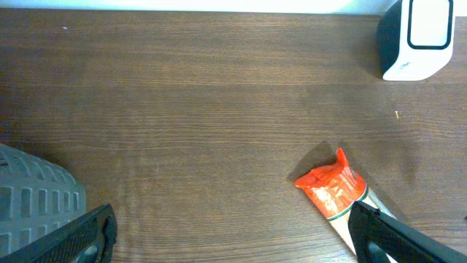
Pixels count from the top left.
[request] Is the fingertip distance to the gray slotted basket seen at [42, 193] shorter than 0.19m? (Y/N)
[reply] N.
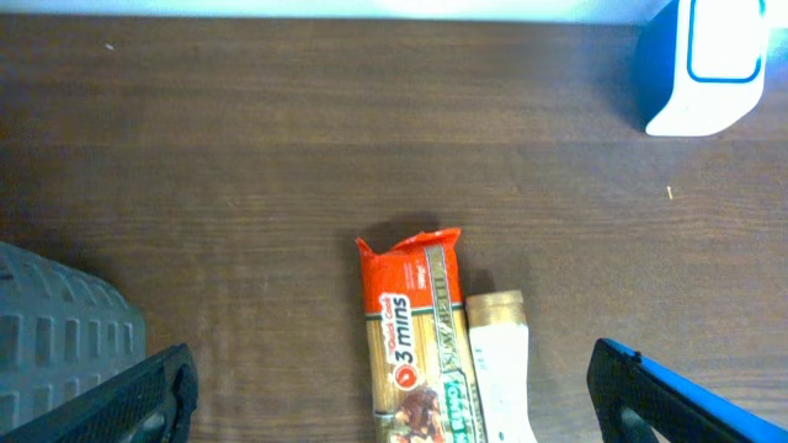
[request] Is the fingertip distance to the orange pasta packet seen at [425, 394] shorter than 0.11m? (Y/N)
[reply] N.
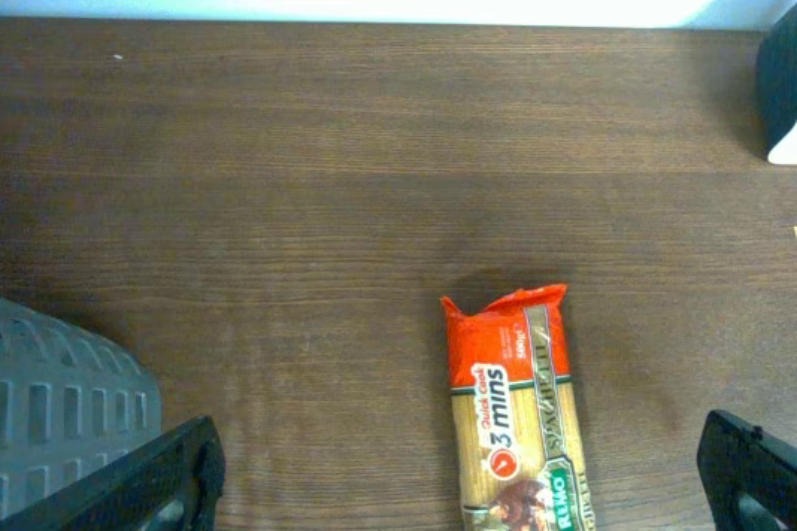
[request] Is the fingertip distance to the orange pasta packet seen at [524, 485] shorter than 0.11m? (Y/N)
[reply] N.
